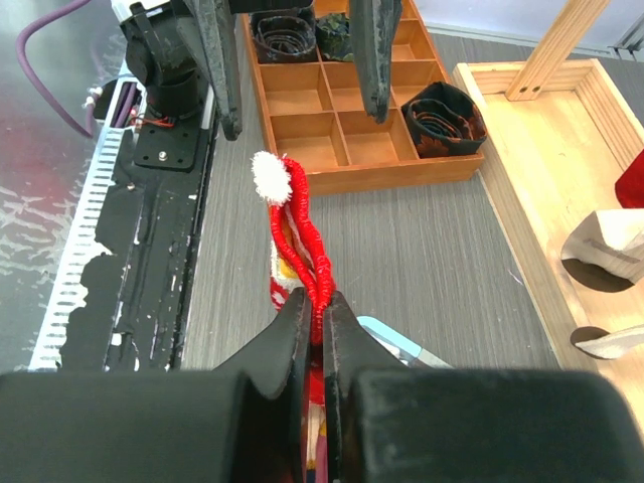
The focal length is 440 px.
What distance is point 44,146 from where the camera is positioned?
1.686 ft

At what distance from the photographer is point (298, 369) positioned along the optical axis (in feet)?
0.267

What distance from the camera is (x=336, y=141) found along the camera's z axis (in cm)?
55.2

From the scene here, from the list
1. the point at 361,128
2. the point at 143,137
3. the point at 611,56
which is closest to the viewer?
the point at 143,137

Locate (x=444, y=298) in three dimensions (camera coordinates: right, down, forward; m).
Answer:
(0.140, 0.065, 0.496)

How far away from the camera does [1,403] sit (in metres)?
0.033

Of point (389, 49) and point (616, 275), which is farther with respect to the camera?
point (616, 275)

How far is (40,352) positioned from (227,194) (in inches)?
9.86

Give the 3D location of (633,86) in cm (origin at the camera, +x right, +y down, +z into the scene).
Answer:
(52.6, -26.2, 72.7)

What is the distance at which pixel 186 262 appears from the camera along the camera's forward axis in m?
0.476

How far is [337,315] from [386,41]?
0.092 metres

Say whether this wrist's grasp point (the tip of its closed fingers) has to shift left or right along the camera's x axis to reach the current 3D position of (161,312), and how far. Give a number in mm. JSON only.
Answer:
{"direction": "left", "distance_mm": 162}

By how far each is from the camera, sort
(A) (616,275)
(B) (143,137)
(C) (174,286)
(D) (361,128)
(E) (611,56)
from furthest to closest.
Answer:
(E) (611,56) → (D) (361,128) → (B) (143,137) → (C) (174,286) → (A) (616,275)

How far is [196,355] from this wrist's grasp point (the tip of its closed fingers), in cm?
32.3

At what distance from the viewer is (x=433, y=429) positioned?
3.1cm

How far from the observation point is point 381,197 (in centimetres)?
54.8

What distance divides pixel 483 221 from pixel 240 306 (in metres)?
0.319

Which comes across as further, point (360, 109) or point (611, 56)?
point (611, 56)

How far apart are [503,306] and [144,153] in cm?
46.1

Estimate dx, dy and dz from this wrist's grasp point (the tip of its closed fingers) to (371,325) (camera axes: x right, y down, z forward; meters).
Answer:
(0.046, 0.054, 0.233)

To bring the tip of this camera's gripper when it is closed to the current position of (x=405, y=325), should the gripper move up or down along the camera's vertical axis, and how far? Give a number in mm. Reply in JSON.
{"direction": "down", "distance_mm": 72}

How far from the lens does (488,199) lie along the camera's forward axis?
56.8cm

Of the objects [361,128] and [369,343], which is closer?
[369,343]

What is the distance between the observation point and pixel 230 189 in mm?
525

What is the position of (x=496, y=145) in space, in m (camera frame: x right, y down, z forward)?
(0.219, -0.120, 0.544)

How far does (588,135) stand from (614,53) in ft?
0.882

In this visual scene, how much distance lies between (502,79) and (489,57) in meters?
0.097
